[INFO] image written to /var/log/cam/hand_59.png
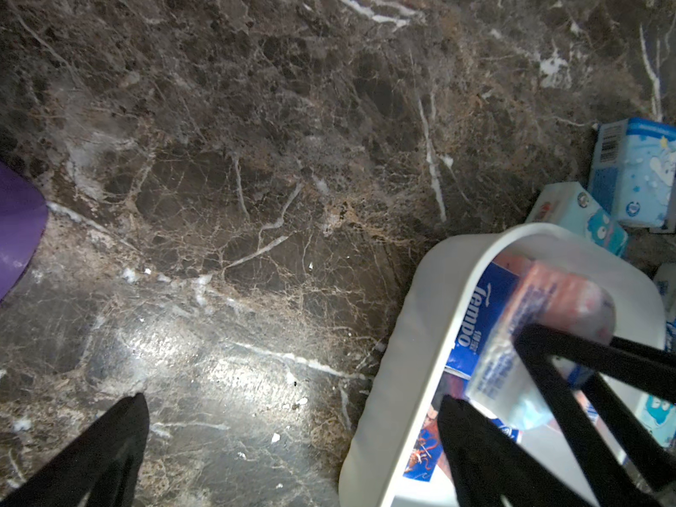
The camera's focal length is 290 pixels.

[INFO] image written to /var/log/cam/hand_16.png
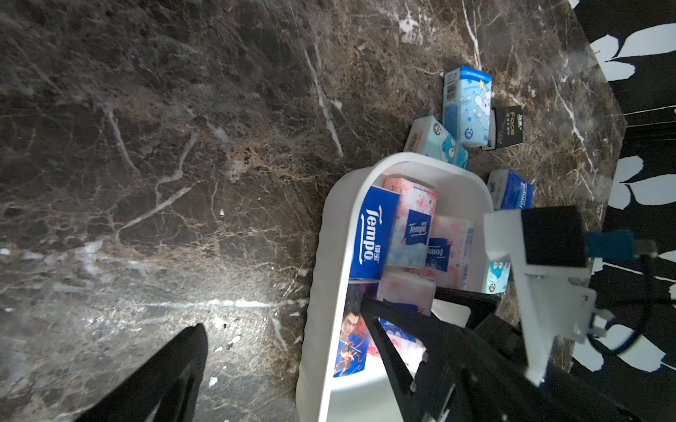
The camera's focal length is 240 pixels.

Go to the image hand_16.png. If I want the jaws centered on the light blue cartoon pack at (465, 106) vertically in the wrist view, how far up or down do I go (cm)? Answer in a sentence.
The gripper-frame vertical offset from the gripper line to the light blue cartoon pack at (465, 106) comes out to 6.2 centimetres up.
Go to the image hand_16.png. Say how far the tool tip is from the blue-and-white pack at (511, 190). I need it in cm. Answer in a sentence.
The separation between the fingertips and the blue-and-white pack at (511, 190) measures 31.6 centimetres.
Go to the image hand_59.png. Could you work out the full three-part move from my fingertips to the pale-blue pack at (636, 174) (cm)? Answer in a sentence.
For the tool tip to get to the pale-blue pack at (636, 174), move it 25.1 centimetres to the right, 3.8 centimetres up and 15.2 centimetres forward.
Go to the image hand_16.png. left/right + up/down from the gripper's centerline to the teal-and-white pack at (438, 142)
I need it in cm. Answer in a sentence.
For the TCP to aim directly at the teal-and-white pack at (438, 142), the required in-plane correction is 10.0 centimetres to the right and 3.6 centimetres up.
